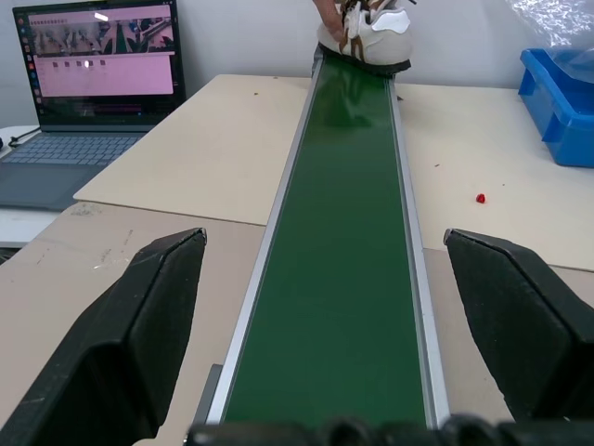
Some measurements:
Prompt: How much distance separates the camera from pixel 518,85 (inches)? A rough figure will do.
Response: 21 in

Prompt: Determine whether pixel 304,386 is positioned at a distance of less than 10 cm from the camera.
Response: No

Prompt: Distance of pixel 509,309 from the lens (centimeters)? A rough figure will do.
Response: 7 cm

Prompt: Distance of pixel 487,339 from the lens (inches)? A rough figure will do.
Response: 3 in

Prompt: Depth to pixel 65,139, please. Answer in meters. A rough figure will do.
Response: 0.65 m

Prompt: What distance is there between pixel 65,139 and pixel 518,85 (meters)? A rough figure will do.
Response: 0.76 m

